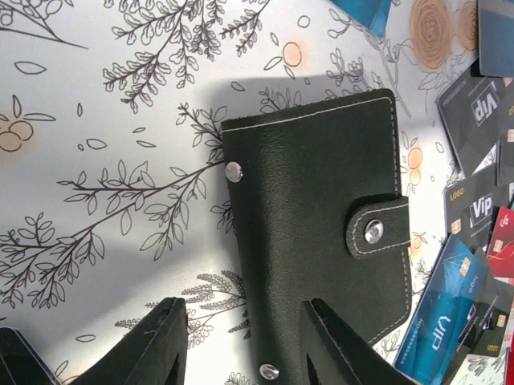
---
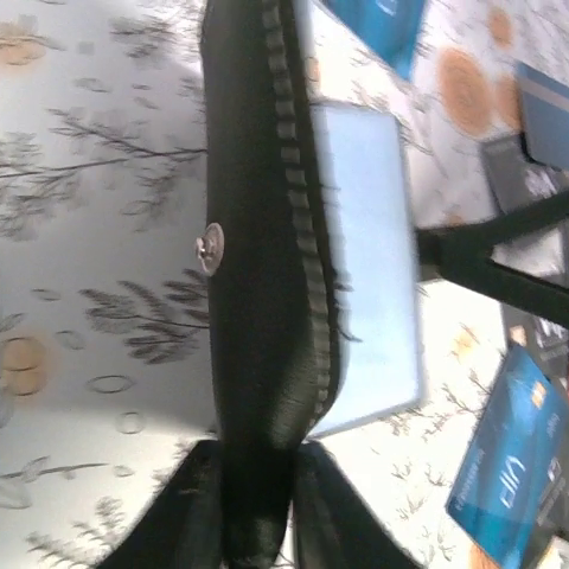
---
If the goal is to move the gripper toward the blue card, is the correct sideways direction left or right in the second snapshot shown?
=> right
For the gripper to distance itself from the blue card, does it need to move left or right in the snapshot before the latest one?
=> left
